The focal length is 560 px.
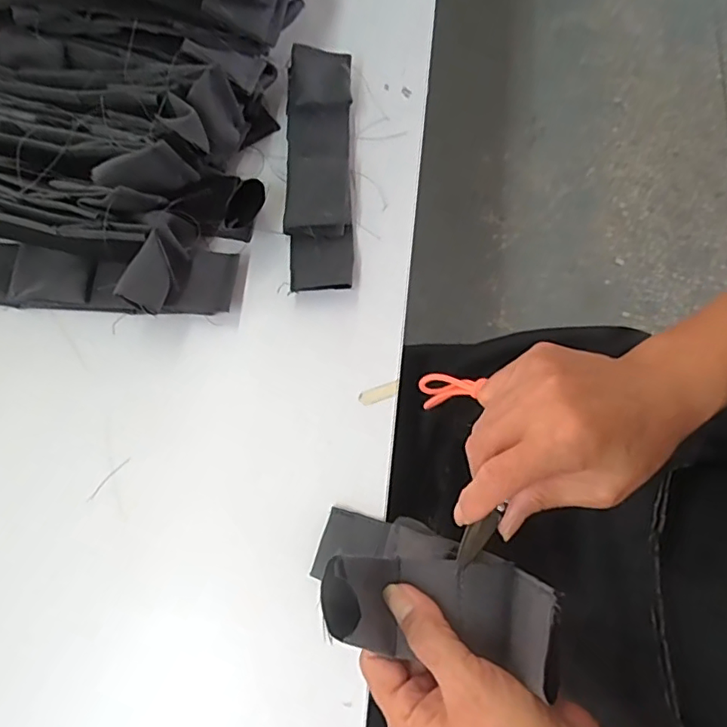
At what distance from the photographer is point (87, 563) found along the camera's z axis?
0.340 meters

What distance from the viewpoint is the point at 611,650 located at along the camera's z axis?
1.025ft

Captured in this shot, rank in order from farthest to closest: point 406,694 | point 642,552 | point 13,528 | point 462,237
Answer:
1. point 462,237
2. point 13,528
3. point 642,552
4. point 406,694

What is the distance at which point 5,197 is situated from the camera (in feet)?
1.135

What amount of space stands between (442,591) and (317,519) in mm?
104

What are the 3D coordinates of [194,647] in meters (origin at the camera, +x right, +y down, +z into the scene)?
(-0.098, 0.165, 0.324)

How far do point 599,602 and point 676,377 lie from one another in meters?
0.143

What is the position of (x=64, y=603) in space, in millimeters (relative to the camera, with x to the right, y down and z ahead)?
(-179, 144, 333)

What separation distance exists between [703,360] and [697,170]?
1.291 metres

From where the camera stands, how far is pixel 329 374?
37.4cm

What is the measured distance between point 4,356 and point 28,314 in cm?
3.3

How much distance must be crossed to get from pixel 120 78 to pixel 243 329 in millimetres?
183

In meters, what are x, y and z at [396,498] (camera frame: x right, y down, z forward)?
(0.027, 0.111, 0.455)

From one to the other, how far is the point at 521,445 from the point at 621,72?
4.954 ft

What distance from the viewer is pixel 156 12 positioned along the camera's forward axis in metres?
0.384

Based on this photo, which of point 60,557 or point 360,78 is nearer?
point 60,557

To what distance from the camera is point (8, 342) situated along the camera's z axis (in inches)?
15.03

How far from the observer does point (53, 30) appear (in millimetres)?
364

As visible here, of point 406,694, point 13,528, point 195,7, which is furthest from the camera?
point 195,7

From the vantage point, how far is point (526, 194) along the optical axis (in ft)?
4.384

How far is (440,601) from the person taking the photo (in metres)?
0.265

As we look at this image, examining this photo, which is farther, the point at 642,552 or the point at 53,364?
the point at 53,364

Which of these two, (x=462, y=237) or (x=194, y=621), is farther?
(x=462, y=237)
